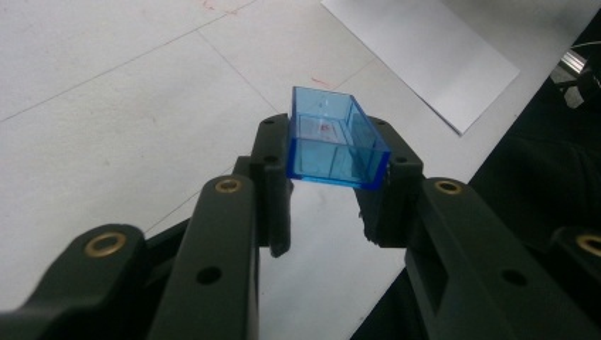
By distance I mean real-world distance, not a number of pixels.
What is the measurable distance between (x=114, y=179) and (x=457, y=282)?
0.16 meters

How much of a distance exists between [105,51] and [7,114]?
6.0 centimetres

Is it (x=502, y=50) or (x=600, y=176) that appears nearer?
(x=600, y=176)

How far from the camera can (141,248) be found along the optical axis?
6.3cm

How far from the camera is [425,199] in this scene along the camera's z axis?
7.8cm

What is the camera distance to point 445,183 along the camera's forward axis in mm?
83

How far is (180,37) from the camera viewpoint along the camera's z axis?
0.20 meters

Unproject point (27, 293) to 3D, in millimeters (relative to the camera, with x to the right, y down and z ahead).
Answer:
(-118, 53, 132)

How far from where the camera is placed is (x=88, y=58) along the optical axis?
0.18 metres

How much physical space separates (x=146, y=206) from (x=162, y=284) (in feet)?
0.34

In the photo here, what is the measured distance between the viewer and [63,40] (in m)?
0.18

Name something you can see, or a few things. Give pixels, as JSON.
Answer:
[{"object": "clear blue cap", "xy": [335, 138]}]

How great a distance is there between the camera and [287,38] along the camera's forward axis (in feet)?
0.72

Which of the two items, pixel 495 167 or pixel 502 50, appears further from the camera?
pixel 502 50

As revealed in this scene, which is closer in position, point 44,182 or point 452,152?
point 44,182

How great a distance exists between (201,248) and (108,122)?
14.5cm

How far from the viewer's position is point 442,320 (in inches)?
2.61

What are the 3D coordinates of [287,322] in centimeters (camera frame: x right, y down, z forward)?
(-0.7, 7.4, 15.0)
